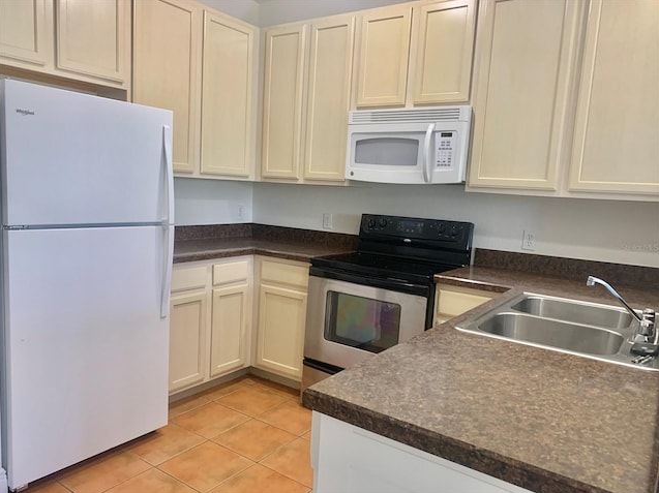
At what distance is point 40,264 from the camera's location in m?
1.90

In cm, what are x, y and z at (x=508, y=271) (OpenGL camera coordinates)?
(101, -14, -268)

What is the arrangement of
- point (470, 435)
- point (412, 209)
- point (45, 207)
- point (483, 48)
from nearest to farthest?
point (470, 435), point (45, 207), point (483, 48), point (412, 209)

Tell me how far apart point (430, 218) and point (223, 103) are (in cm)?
155

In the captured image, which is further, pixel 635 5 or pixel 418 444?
pixel 635 5

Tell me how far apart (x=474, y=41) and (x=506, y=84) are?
1.00 feet

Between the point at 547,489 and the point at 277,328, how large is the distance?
8.18 feet

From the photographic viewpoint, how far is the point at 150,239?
89.4 inches

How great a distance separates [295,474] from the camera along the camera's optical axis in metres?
2.22

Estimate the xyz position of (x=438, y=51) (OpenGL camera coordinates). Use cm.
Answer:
(60, 108, -261)

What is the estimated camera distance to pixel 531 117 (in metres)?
2.36

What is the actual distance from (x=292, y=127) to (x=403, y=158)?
0.90 meters

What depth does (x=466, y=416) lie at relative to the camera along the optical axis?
0.89 m

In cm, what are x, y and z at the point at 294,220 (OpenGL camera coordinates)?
(-27, 20, -362)

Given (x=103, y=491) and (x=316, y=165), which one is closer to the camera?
(x=103, y=491)

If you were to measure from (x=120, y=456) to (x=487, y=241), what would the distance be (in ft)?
7.48

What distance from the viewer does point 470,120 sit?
8.26ft

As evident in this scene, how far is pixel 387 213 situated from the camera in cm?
318

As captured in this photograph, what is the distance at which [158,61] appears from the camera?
2.71 meters

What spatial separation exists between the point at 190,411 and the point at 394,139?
1999 millimetres

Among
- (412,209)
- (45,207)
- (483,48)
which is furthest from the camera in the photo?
(412,209)

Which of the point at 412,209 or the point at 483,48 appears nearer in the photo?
the point at 483,48

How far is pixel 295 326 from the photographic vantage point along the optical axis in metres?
3.04
